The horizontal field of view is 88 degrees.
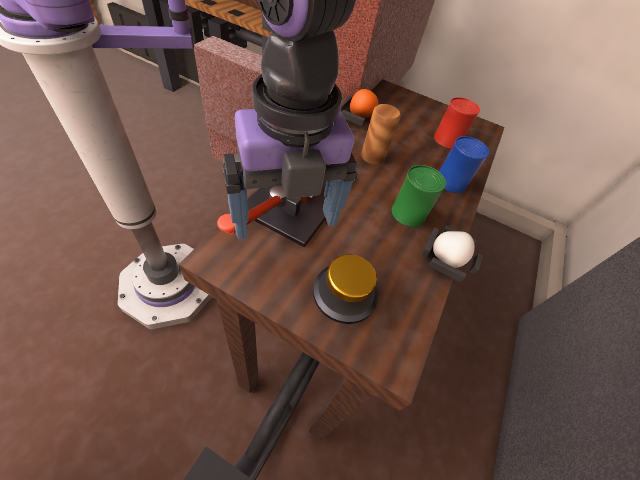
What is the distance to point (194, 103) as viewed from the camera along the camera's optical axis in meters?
2.167

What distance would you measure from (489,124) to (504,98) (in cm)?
80.6

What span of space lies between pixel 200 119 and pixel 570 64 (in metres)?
1.907

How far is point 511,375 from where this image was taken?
4.359 feet

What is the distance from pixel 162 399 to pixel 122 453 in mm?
174

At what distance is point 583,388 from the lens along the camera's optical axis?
0.933 meters

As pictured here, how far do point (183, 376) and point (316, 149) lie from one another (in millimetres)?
1170

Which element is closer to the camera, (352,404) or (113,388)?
(352,404)

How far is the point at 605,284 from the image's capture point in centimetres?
106.3

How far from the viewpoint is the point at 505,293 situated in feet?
5.184

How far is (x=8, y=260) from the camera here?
135.6cm

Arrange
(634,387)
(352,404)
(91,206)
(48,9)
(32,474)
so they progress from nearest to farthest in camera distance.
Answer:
1. (48,9)
2. (352,404)
3. (634,387)
4. (32,474)
5. (91,206)

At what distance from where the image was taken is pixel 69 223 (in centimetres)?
149.9

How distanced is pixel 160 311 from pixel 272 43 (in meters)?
1.261

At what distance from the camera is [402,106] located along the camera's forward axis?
2.963 ft

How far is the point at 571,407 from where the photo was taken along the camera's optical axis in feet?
3.085

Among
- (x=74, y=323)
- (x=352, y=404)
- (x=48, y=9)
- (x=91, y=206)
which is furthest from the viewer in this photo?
(x=91, y=206)

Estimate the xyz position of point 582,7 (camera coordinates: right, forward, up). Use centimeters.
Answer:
(95.9, 121.1, 85.0)

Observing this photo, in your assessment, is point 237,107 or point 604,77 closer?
point 237,107

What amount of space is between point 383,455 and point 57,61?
135.9 cm

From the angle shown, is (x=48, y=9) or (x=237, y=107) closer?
(x=48, y=9)

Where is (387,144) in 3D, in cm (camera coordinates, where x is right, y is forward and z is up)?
(14.3, 70.2, 20.2)

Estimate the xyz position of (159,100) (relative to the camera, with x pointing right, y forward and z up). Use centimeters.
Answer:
(-103.5, 213.8, 90.0)
